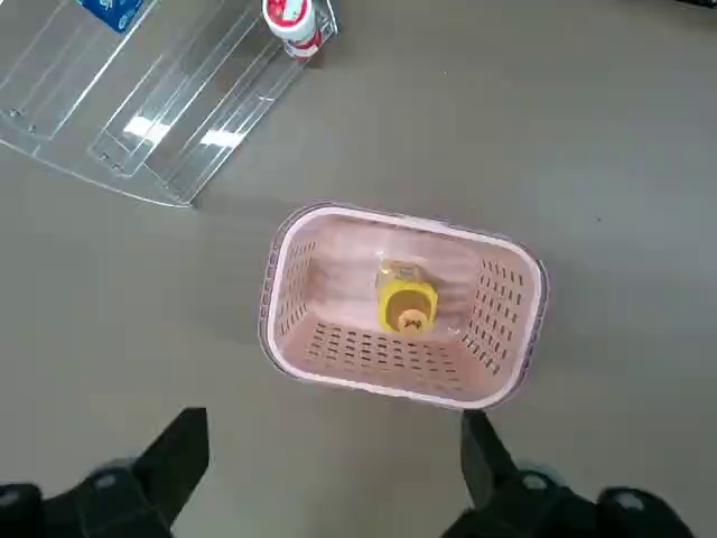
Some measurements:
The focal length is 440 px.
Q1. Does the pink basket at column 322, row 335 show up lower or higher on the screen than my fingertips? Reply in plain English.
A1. In the photo, the pink basket at column 322, row 335 appears higher than the fingertips.

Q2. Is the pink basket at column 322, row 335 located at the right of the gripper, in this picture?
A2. No.

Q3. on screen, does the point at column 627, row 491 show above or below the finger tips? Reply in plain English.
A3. In the camera image, the point at column 627, row 491 is below the finger tips.

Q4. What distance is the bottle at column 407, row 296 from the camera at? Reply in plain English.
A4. It's 45.3 cm away.

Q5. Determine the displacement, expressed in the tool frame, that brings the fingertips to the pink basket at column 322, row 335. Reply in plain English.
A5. The gripper should go 4.8 cm to the left, 7.7 cm down and 39.5 cm forward.

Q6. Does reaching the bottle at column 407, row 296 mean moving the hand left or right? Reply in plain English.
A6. Right!

